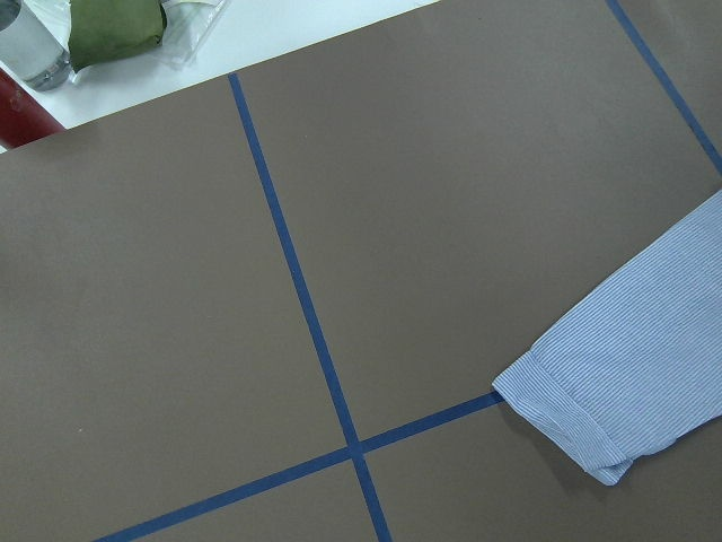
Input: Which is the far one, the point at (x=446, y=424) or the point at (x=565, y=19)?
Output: the point at (x=565, y=19)
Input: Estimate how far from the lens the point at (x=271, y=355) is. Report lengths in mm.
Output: 455 millimetres
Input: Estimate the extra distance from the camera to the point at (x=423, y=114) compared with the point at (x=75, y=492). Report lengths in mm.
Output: 84 millimetres
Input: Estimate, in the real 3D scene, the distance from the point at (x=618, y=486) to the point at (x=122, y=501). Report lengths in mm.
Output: 396 millimetres
